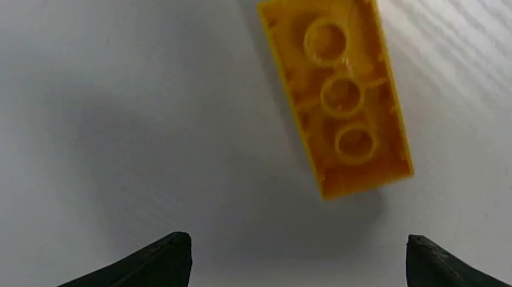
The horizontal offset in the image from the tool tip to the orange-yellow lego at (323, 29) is 0.9 centimetres right.
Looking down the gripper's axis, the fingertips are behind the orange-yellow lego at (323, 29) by 3.4 centimetres.
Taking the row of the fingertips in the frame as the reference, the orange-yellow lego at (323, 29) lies above it.
